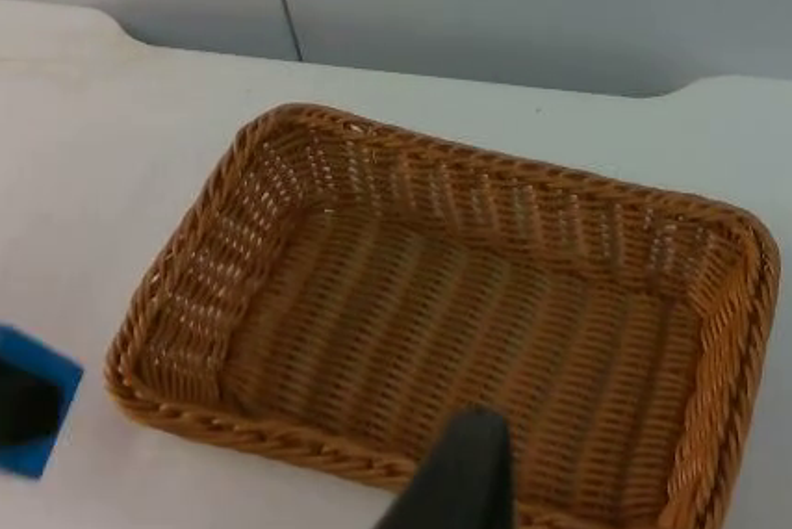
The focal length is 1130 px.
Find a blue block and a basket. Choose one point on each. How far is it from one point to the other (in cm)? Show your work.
Blue block: pixel (52, 374), depth ≈ 46.8 cm
Basket: pixel (230, 262), depth ≈ 60.3 cm
Gap in the image plane ≈ 4.9 cm
Depth gap = 60.3 - 46.8 = 13.5 cm
Distance = √(gap in the image plane² + depth gap²) = √(4.9² + 13.5²) = 14.4 cm
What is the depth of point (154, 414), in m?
0.515
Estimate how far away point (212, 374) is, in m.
0.580
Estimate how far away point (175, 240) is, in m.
0.575
